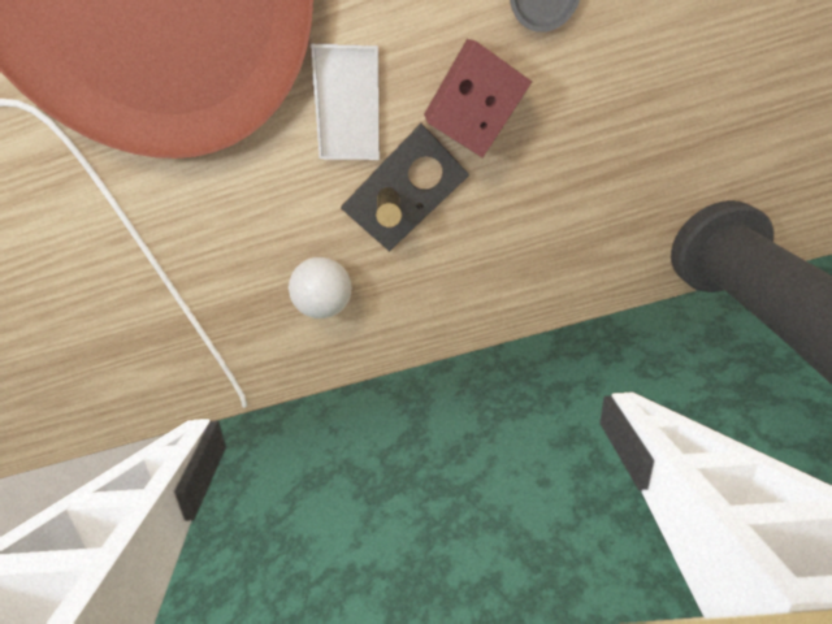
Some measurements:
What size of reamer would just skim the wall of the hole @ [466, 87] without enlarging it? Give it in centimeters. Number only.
1

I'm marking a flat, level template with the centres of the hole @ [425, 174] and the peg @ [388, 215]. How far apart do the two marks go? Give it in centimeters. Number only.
4

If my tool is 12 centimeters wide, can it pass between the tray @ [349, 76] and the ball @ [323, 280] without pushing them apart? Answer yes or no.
No

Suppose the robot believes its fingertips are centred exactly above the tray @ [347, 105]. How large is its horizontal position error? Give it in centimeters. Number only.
4

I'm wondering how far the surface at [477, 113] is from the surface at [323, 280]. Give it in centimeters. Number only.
19

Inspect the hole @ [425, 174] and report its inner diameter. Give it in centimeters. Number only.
3

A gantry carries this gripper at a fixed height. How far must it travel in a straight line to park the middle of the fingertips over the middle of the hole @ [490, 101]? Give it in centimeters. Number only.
8

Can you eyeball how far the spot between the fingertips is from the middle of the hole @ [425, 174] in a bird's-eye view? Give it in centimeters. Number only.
5

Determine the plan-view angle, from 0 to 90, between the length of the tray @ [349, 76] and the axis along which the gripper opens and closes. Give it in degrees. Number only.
86

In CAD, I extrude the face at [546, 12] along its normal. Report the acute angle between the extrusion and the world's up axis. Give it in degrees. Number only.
2

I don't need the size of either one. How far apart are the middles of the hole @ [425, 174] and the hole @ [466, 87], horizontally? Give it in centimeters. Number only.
8

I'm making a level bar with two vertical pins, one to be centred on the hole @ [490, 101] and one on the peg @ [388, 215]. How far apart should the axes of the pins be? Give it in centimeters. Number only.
11

